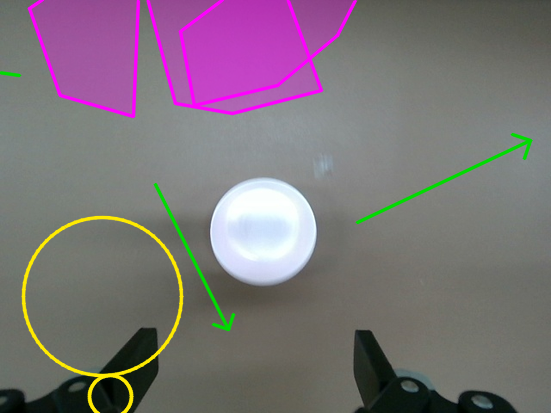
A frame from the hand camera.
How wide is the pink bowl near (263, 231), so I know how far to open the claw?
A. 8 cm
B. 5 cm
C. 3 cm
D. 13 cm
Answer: D
